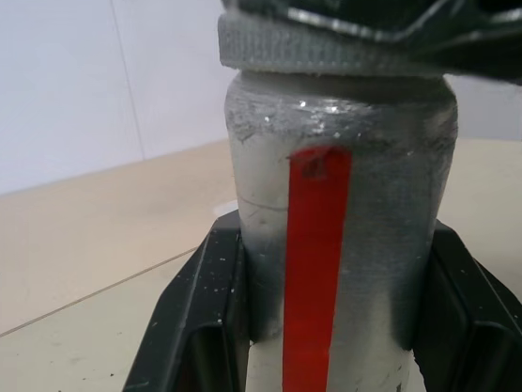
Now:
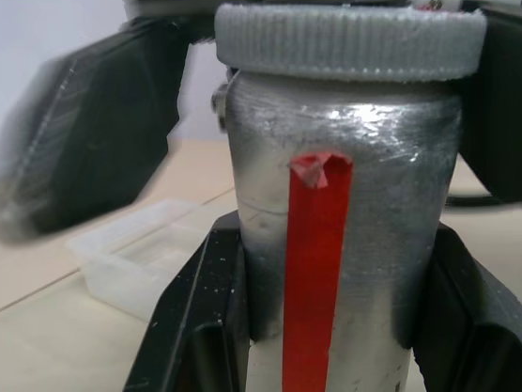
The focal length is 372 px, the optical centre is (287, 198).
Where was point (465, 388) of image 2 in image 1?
on the gripper
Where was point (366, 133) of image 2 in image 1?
moved
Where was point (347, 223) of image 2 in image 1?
moved
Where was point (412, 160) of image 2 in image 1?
moved
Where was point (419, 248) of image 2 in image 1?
on the gripper
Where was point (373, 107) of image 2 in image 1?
moved
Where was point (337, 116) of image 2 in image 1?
moved
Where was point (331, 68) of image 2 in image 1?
moved
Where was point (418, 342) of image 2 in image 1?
on the gripper
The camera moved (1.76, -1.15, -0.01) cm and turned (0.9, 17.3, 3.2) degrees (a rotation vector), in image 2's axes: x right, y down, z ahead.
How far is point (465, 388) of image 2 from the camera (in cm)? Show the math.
Same point in image 1: it moves with the camera, so can't triangulate
Depth by eye ≈ 6.5 cm
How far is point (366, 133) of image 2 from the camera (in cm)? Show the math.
Same point in image 1: it moved, so can't triangulate
Depth by eye ≈ 5.6 cm
